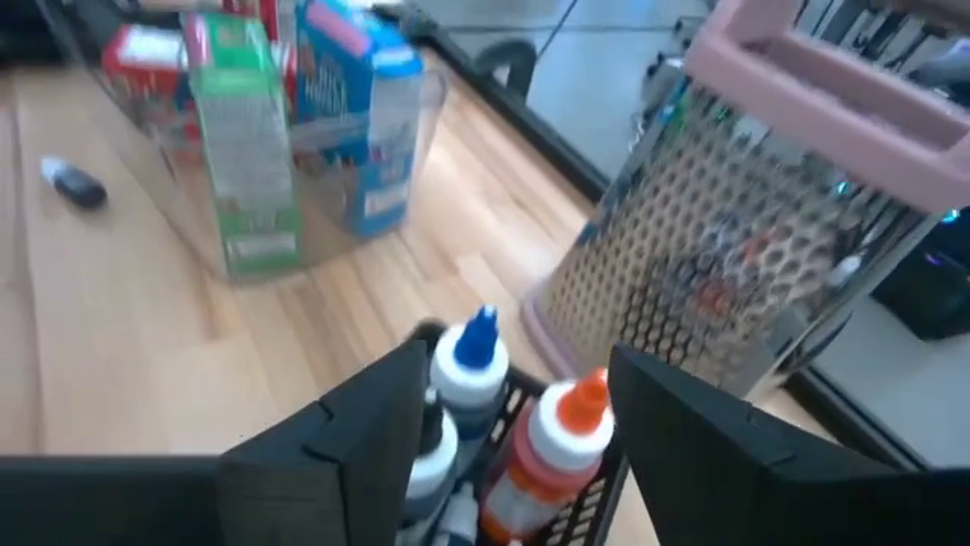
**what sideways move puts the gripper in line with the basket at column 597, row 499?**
3.9 centimetres to the right.

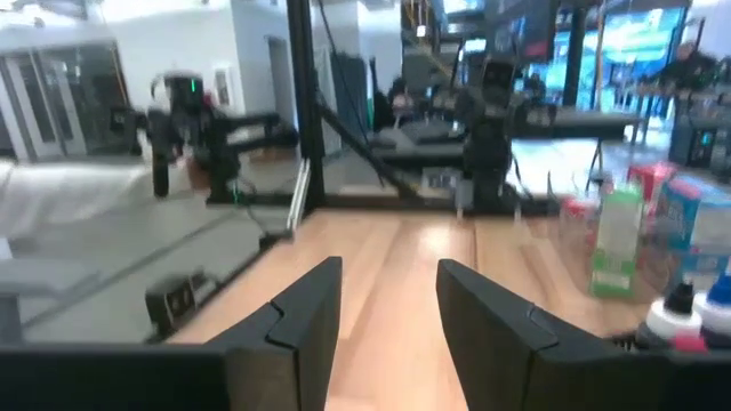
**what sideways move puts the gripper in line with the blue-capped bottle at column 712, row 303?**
23.2 centimetres to the right.

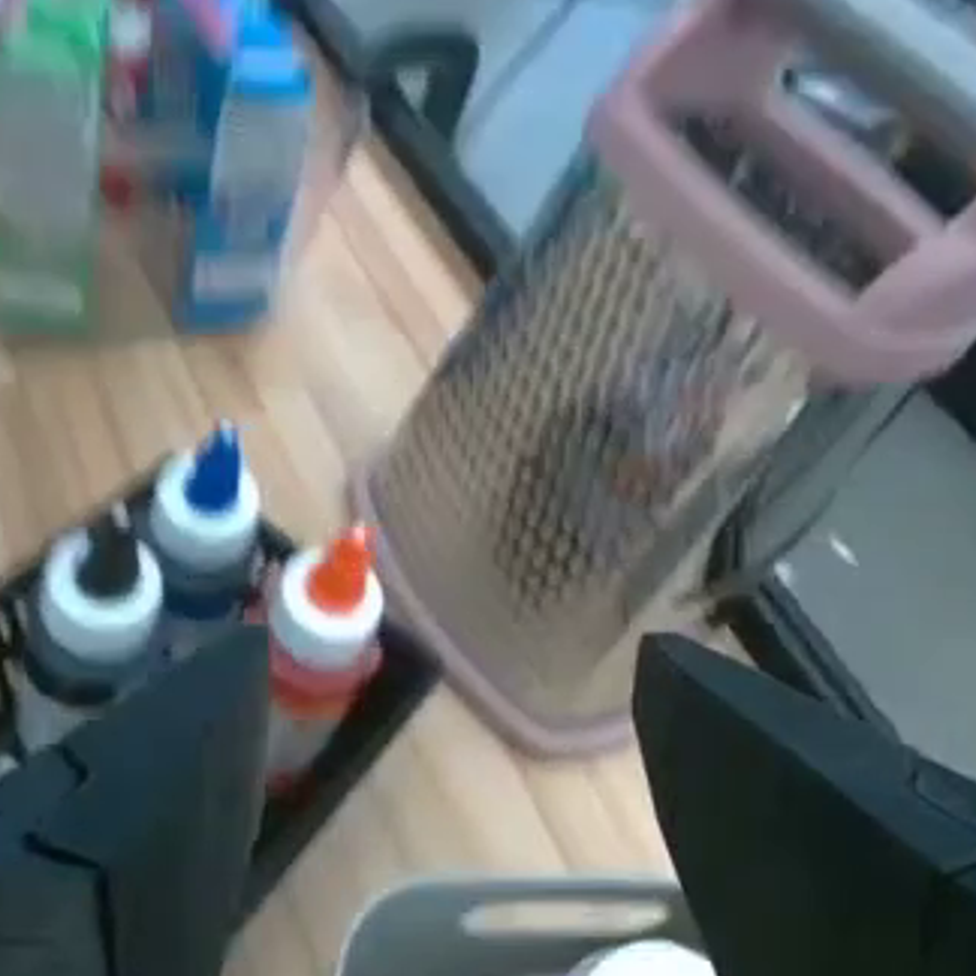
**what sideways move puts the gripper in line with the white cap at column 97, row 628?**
7.7 centimetres to the left.

